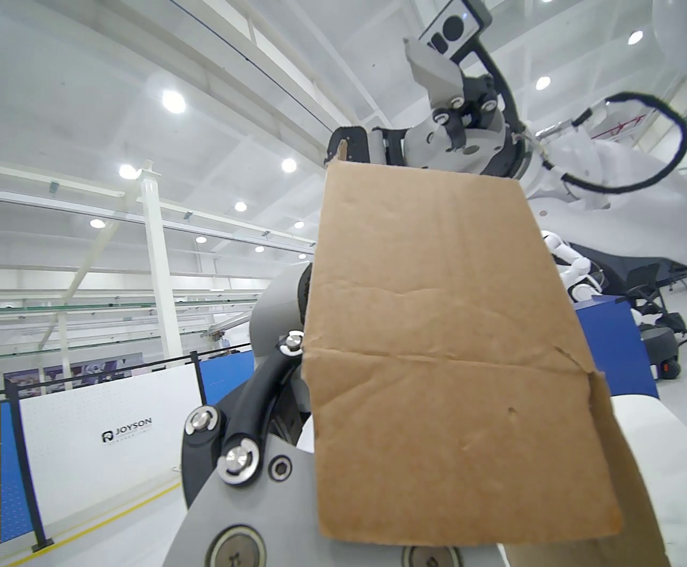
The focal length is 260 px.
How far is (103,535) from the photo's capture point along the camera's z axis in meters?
1.516

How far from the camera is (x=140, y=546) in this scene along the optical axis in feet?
4.481

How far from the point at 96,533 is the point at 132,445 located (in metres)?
0.673

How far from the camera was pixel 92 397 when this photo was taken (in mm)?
2009

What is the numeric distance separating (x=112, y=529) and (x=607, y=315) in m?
3.006

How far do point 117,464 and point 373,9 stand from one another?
8571mm

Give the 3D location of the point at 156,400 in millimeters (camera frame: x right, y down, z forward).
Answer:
(-1697, 1048, 2370)

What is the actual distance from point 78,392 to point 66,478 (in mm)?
635

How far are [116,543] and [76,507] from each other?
63.3cm

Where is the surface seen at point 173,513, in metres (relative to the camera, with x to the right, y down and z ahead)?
(-1.148, 1.583, 1.704)

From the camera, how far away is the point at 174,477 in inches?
89.51

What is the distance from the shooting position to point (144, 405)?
228.6 cm

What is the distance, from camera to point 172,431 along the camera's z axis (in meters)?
2.388

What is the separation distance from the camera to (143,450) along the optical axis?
7.104ft

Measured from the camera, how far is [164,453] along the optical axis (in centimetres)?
228.2

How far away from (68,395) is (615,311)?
10.873 feet

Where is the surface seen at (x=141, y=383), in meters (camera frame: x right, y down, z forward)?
(-1.810, 0.869, 2.325)

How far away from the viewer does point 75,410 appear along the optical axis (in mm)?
1897
